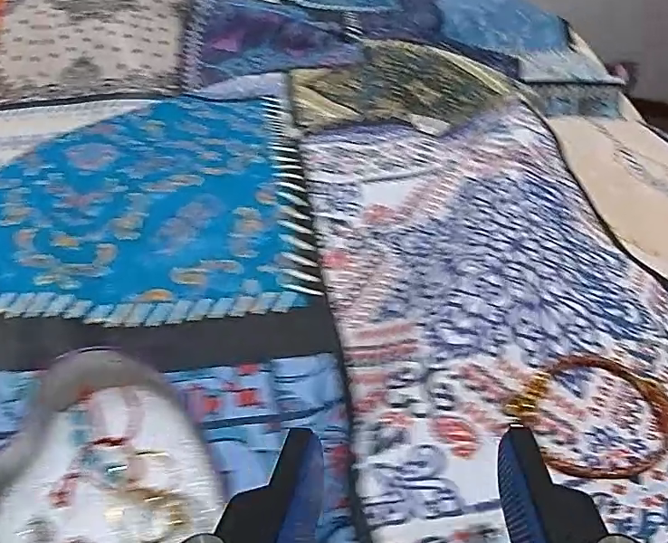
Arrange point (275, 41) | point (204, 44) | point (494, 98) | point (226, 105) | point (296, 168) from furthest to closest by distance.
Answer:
point (275, 41)
point (204, 44)
point (494, 98)
point (226, 105)
point (296, 168)

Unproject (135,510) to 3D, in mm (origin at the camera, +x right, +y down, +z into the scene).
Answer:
(-67, 75, 160)

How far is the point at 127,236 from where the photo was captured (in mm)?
283

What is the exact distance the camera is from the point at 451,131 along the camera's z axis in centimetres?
37.6

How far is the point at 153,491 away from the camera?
16.6 centimetres

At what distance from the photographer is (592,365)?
20.0cm

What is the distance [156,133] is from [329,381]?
0.24 meters

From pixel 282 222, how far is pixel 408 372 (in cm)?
13.2

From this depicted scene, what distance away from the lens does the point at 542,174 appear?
290 mm

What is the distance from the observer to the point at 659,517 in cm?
14.3

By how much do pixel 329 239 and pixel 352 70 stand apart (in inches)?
9.82

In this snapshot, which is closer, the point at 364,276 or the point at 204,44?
the point at 364,276

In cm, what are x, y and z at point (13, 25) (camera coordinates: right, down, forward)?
(-36.3, -27.2, 49.9)

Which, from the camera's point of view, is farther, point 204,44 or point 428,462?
point 204,44

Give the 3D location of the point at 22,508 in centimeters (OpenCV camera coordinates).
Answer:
(-10.9, 7.7, 15.6)

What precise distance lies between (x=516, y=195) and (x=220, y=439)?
18.2cm

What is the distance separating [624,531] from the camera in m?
0.14

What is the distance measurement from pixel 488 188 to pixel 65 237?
0.22 m

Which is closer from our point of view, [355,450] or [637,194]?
[355,450]

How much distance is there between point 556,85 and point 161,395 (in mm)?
589

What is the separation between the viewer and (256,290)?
0.27 metres

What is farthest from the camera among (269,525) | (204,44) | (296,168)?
(204,44)

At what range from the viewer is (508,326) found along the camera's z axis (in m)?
0.21
